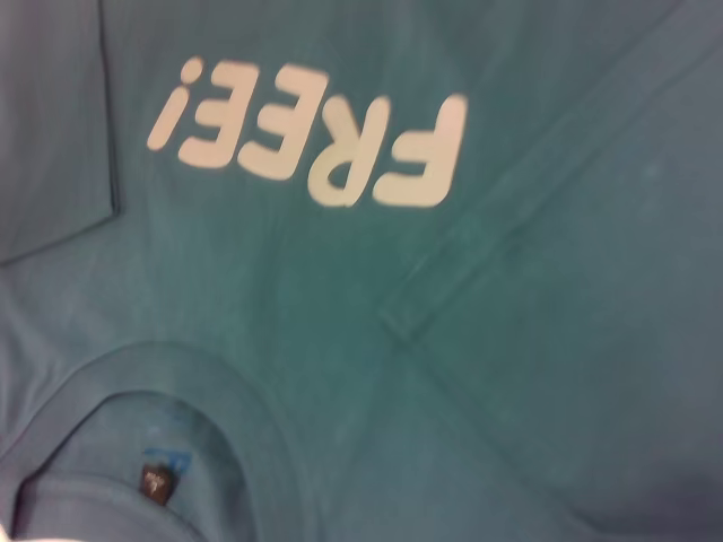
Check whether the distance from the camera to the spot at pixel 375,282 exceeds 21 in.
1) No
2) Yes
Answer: 1
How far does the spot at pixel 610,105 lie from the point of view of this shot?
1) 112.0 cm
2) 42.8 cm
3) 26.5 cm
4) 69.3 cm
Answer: 3
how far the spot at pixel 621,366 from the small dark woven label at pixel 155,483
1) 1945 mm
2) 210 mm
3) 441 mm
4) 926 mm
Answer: 2
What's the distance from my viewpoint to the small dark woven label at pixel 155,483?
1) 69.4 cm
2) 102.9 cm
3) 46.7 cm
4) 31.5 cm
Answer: 4
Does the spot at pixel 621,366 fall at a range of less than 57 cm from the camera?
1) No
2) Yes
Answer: 2
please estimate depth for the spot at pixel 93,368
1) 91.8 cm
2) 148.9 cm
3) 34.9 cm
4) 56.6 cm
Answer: 3
